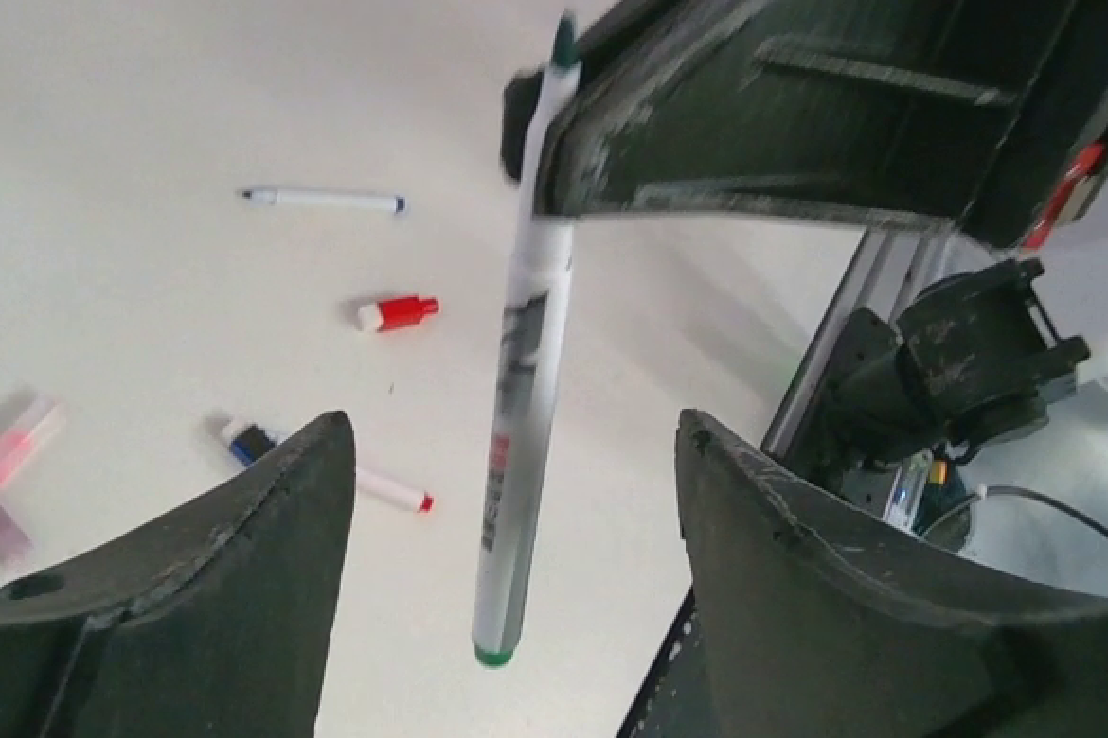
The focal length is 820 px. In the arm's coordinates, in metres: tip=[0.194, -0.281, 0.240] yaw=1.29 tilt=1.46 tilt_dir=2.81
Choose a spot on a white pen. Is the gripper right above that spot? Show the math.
White pen: pixel (544, 243)
Going straight down, the gripper lands at: (282, 657)
Error right in the image ≈ -0.014 m (as if seen from straight overhead; perspective puts the point's pixel right of the landing spot)
Error up in the image ≈ 0.008 m
Image right, in the arm's axes = (cos(yaw), sin(yaw)) = (cos(1.29), sin(1.29)) = (0.277, 0.961)
Image up, in the arm's axes = (-sin(yaw), cos(yaw)) = (-0.961, 0.277)
Move = error right · image right + error up · image up = -0.014 · (0.277, 0.961) + 0.008 · (-0.961, 0.277) = (-0.012, -0.011) m
Goal = tip + move = (0.194, -0.281) + (-0.012, -0.011) = (0.182, -0.292) m
Length of the move = √((-0.012)² + (-0.011)²) = 0.016 m
Lined up (within 0.02 m)? 0.016 < 0.02, so yes
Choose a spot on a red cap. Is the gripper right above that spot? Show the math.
Red cap: pixel (387, 315)
Going straight down, the gripper lands at: (282, 657)
Error right in the image ≈ 0.024 m
Error up in the image ≈ 0.164 m
Image right, in the arm's axes = (cos(yaw), sin(yaw)) = (cos(1.29), sin(1.29)) = (0.277, 0.961)
Image up, in the arm's axes = (-sin(yaw), cos(yaw)) = (-0.961, 0.277)
Move = error right · image right + error up · image up = 0.024 · (0.277, 0.961) + 0.164 · (-0.961, 0.277) = (-0.151, 0.068) m
Goal = tip + move = (0.194, -0.281) + (-0.151, 0.068) = (0.043, -0.213) m
Length of the move = √((-0.151)² + 0.068²) = 0.166 m
Lined up (within 0.02 m)? 0.166 ≥ 0.02, so no
